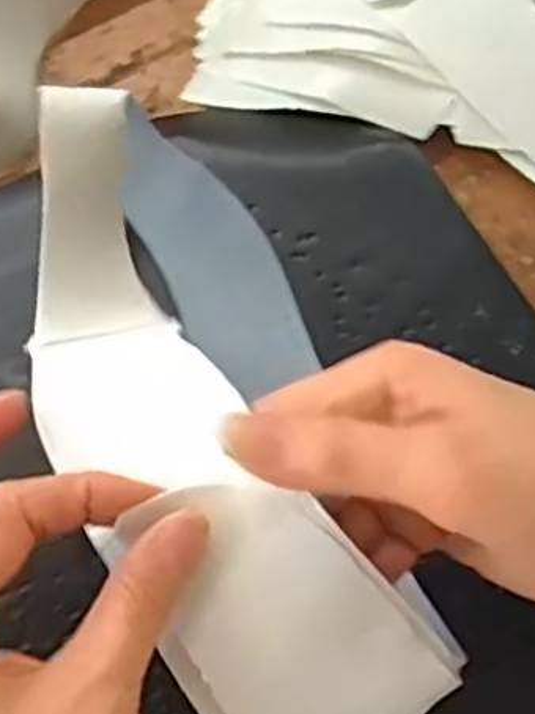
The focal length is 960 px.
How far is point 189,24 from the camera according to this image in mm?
484

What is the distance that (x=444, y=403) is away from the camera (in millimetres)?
274

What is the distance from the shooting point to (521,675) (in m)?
0.613

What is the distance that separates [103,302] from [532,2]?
0.834ft

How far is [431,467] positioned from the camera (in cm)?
25.5

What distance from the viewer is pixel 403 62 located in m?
0.451

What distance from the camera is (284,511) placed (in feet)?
0.916

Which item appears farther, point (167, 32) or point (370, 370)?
point (167, 32)

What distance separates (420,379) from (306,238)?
15.2 cm

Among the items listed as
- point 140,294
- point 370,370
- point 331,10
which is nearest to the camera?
point 370,370

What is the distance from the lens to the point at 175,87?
18.45 inches

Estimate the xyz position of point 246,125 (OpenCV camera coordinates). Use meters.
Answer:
(-0.011, -0.112, 0.458)

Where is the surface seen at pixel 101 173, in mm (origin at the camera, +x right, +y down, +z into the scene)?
(-66, -73, 377)

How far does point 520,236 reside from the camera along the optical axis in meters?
0.450

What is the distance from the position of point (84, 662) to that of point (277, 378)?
16.9cm

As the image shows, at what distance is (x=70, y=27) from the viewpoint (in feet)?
1.585

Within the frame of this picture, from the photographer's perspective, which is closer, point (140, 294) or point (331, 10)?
point (140, 294)

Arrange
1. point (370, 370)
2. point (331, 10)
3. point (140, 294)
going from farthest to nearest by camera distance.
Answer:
point (331, 10) → point (140, 294) → point (370, 370)

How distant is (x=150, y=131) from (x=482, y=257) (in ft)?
0.506

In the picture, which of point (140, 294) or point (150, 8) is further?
point (150, 8)

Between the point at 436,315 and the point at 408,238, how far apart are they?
37 mm

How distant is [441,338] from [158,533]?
18.4 centimetres

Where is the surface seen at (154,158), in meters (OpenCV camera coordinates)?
(-0.049, -0.086, 0.408)
